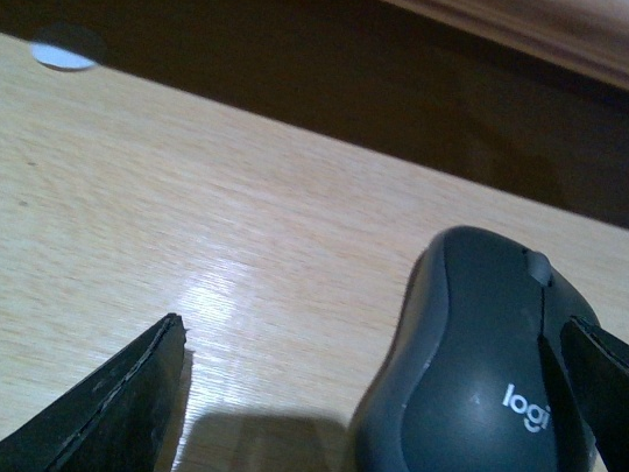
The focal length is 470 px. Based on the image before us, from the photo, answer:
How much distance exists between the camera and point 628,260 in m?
0.186

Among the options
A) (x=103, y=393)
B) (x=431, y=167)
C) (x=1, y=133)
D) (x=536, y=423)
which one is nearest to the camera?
(x=103, y=393)

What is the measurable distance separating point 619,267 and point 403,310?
0.334 feet

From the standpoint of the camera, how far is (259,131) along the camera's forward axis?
0.174 metres

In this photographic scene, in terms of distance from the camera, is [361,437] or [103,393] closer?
[103,393]

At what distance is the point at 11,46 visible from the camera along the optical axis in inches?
6.52

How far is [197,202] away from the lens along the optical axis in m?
0.154

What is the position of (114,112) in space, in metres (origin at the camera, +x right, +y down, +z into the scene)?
(-0.070, -0.043, 0.163)

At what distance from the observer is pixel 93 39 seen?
176 millimetres

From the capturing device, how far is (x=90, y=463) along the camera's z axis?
71mm

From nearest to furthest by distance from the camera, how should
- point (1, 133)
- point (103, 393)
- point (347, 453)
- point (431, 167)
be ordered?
point (103, 393) < point (347, 453) < point (1, 133) < point (431, 167)

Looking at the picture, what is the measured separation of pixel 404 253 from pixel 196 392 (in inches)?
3.16

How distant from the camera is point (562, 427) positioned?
0.341ft

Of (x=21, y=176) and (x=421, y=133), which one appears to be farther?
(x=421, y=133)

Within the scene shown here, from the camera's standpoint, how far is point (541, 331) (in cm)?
11.8

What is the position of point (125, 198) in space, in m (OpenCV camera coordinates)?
(-0.060, -0.012, 0.148)

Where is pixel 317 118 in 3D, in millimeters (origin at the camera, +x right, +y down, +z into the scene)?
(1, -46, 182)

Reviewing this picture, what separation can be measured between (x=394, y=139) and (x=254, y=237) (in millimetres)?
74

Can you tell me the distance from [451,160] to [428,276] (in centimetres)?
7.5

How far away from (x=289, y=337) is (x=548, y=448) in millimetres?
71

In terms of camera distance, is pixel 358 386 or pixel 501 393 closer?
pixel 501 393

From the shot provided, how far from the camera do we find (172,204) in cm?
15.2

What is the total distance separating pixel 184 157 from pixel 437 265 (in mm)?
92
